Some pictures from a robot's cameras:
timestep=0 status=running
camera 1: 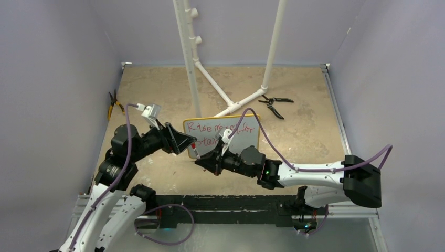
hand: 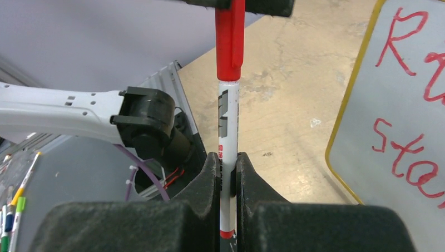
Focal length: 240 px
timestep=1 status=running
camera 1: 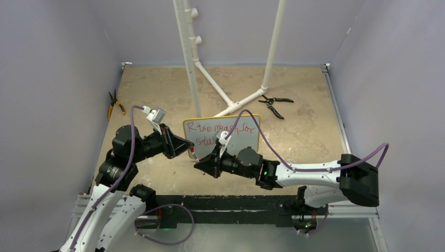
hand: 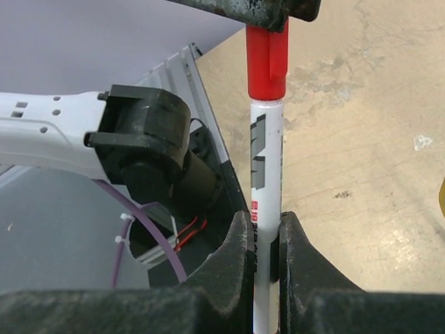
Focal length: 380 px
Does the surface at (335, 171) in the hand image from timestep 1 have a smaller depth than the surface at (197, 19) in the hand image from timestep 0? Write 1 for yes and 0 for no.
1
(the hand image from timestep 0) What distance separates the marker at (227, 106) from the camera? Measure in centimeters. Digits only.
11
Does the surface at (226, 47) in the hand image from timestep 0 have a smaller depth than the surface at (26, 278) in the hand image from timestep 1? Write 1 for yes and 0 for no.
1
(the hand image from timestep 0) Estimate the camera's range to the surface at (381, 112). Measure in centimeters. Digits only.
20
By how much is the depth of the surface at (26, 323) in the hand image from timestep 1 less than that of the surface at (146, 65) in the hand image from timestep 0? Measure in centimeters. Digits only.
59
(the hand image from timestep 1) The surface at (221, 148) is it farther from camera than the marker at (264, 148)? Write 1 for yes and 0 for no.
1
